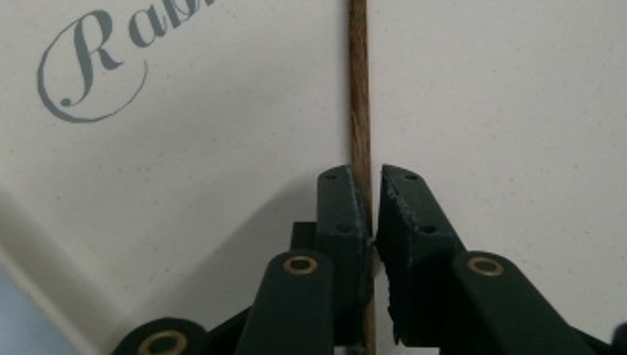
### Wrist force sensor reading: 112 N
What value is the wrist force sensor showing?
The wrist force sensor reads 112 N.

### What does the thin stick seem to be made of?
It looks like wood.

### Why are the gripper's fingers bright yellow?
They're not yellow; they're black.

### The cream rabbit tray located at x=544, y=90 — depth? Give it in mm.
142 millimeters

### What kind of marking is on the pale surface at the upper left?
Fancy grey lettering with a swirling R.

